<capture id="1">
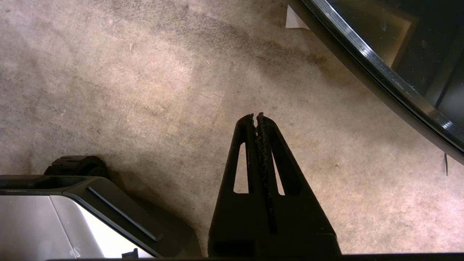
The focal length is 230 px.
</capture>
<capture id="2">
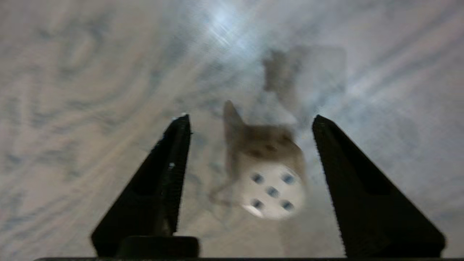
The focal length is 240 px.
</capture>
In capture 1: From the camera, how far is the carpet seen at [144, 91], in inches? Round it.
20 in
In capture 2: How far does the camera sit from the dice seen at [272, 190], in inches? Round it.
7 in
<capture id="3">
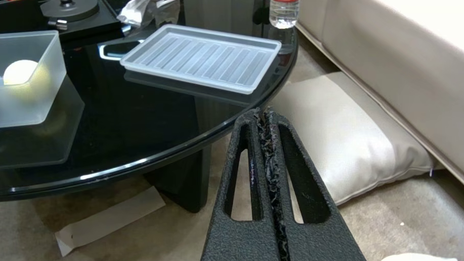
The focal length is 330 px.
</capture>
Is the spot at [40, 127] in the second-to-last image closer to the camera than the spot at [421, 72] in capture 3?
yes
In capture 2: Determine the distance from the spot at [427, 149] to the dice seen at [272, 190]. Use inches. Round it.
6 in
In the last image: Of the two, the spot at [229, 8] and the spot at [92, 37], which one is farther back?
the spot at [229, 8]
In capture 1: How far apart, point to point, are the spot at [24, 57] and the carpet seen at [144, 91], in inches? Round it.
11 in
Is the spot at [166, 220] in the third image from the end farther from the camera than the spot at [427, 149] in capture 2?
yes
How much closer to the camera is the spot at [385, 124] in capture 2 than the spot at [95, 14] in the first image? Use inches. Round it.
12 in
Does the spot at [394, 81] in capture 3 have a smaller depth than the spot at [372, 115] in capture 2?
no
